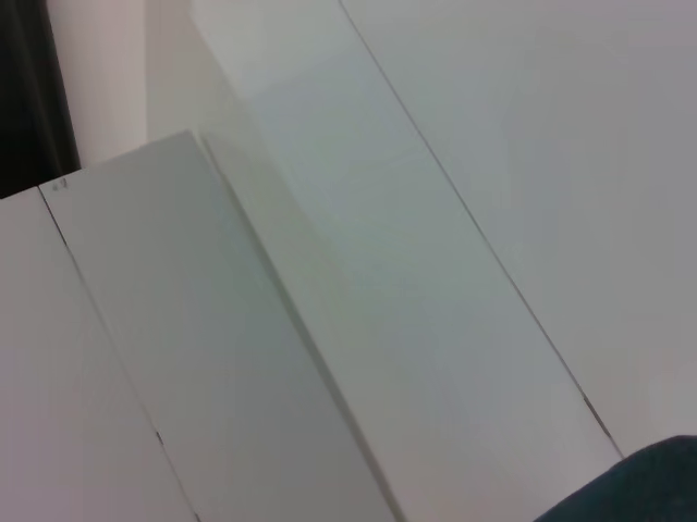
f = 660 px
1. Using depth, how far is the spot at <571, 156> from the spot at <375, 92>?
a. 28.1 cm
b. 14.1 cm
a. 28.1 cm
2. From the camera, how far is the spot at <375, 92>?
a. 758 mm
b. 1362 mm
a. 758 mm
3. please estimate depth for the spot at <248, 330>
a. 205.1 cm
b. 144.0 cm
b. 144.0 cm
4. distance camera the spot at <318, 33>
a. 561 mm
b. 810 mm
b. 810 mm
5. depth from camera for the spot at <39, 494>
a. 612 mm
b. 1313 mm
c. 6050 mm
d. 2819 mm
b. 1313 mm
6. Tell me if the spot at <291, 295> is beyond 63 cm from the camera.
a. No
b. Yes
b. Yes
